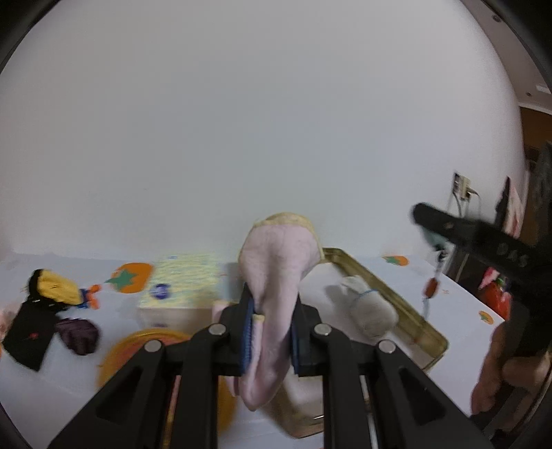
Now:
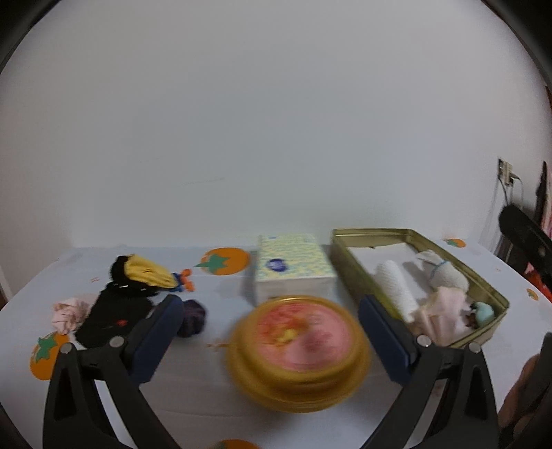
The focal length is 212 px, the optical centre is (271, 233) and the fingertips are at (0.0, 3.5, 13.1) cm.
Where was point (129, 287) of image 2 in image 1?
[41, 302]
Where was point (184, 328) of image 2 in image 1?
[76, 346]
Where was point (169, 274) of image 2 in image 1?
[76, 290]
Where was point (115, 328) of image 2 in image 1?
[29, 340]
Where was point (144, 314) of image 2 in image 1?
[51, 328]
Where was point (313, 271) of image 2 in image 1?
[193, 301]
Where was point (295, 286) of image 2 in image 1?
[174, 316]
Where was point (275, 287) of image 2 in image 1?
[156, 315]
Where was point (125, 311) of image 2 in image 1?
[37, 325]
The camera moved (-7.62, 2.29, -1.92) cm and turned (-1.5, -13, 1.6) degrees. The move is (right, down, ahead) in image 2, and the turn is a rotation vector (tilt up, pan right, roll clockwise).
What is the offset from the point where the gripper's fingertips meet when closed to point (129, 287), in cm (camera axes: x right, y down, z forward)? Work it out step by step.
In image 1: (41, 302)
Lens distortion: too large to triangulate
Estimated depth ≈ 20.9 cm
Right of the camera ≈ -17.2 cm
Down from the camera ≈ 6.5 cm
Offset = (right, down, depth) - fingertips = (-17.2, 6.5, 20.9) - (0.0, 3.5, 13.1) = (-17.2, 3.0, 7.8) cm
Between the fingers? no
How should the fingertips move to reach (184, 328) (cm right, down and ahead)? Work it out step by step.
In image 1: (76, 346)
Lens distortion: too large to triangulate
Estimated depth ≈ 18.3 cm
Right of the camera ≈ -8.6 cm
Down from the camera ≈ 9.4 cm
Offset = (right, down, depth) - fingertips = (-8.6, 9.4, 18.3) - (0.0, 3.5, 13.1) = (-8.6, 5.9, 5.2) cm
Between the fingers? no
